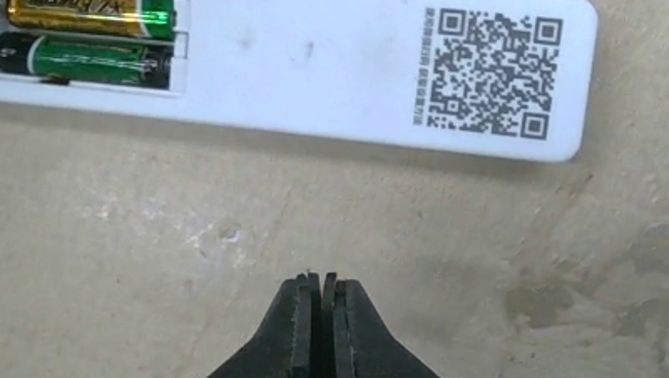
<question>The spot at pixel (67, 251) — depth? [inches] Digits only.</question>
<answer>7.9</answer>
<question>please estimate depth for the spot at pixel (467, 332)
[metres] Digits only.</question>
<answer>0.185</answer>
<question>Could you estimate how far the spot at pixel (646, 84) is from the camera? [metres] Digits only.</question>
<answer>0.166</answer>
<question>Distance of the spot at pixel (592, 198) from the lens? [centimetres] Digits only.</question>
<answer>17.3</answer>
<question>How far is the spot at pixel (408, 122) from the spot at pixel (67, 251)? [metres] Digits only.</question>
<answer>0.105</answer>
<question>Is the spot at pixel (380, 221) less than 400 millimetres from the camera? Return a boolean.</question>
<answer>True</answer>
